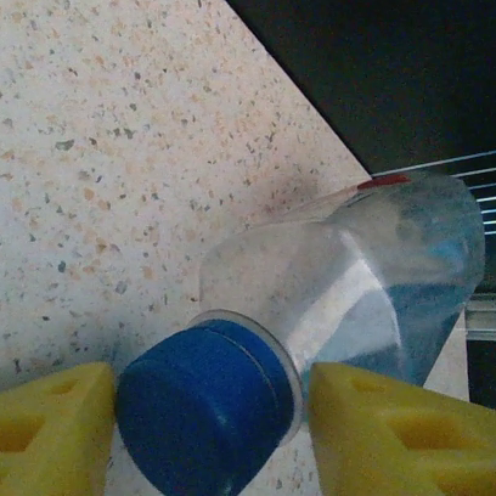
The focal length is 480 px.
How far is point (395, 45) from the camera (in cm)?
18.4
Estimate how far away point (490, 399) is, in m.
0.439
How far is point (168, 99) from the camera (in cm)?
14.0
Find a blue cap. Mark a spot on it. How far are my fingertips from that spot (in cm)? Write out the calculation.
Where the fingertips would meet: pixel (210, 385), depth ~ 9.3 cm
Blue cap: pixel (202, 405), depth ~ 7.7 cm
Ahead = object depth - fingertip depth = 7.7 - 9.3 = -1.6 cm
Right of the fingertips ~ -0.2 cm
Down from the fingertips ~ -0.3 cm
Distance = sqrt(ahead**2 + right**2 + down**2) = sqrt((-1.6)**2 + (-0.2)**2 + (-0.3)**2) = 1.6 cm
